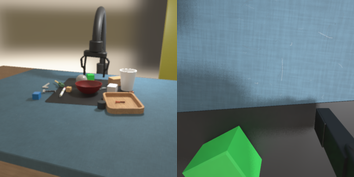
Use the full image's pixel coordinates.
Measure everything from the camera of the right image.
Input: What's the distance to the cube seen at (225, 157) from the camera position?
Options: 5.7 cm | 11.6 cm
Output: 11.6 cm
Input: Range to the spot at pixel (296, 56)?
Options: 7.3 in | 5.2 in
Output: 5.2 in
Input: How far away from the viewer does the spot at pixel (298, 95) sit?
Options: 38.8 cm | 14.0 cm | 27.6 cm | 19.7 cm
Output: 14.0 cm
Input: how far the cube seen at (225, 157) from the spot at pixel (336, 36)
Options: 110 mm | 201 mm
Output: 110 mm
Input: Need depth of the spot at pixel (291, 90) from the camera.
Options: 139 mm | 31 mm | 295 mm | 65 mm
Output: 139 mm
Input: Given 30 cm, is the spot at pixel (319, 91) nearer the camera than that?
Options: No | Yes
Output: Yes
